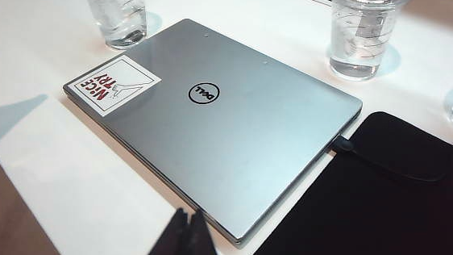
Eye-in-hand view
side offset from the jaws to the silver Dell laptop (centimetres) = right 0.8
the silver Dell laptop offset from the fingertips along pointing direction (centimetres) = 27.7
